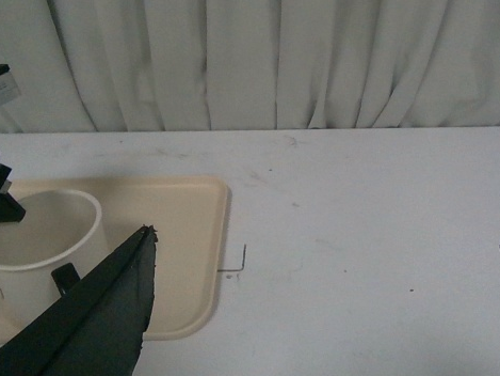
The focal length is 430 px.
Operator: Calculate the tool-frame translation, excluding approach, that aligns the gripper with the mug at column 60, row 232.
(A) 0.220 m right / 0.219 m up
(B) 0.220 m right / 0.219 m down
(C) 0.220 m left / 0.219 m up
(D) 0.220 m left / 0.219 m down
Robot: (D) 0.220 m left / 0.219 m down
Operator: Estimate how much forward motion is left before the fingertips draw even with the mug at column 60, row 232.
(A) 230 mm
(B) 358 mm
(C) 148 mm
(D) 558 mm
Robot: (A) 230 mm
